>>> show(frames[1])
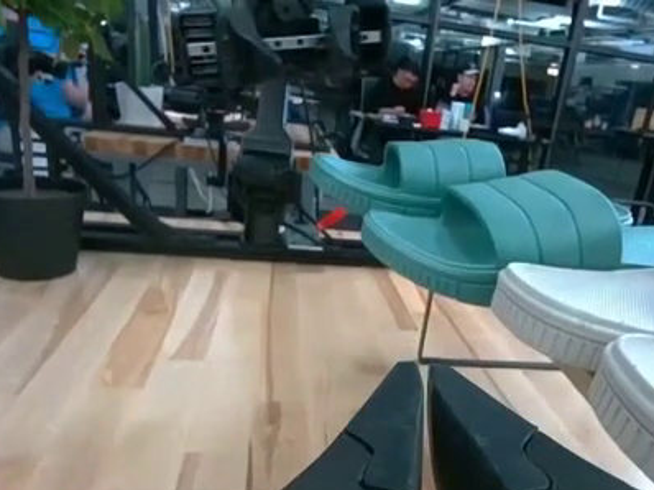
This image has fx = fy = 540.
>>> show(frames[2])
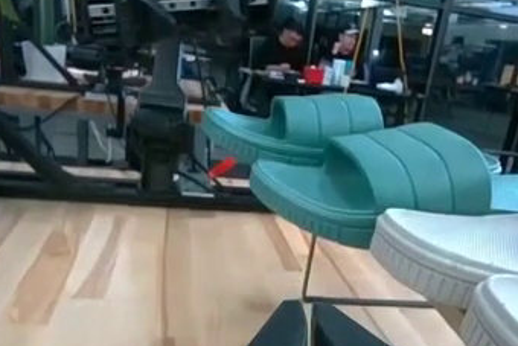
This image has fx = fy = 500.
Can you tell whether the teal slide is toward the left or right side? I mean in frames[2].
right

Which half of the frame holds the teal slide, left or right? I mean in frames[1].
right

